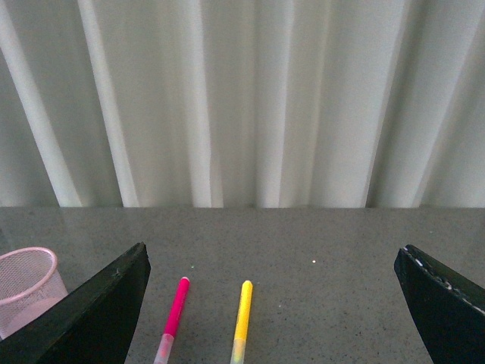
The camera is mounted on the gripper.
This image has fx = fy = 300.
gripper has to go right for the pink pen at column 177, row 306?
no

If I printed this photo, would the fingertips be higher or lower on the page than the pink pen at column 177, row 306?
The fingertips are higher in the photo.

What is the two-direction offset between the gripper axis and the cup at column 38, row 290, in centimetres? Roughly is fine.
Move the gripper 22 cm left and 18 cm down.

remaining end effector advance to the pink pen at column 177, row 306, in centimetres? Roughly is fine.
Approximately 20 cm.

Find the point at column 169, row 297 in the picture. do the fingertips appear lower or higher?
In the picture, the fingertips appear higher than the point at column 169, row 297.

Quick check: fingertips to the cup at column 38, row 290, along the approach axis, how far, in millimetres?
Around 142 mm to go.

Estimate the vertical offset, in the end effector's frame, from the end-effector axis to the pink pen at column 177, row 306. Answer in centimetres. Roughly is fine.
It's 28 cm down.

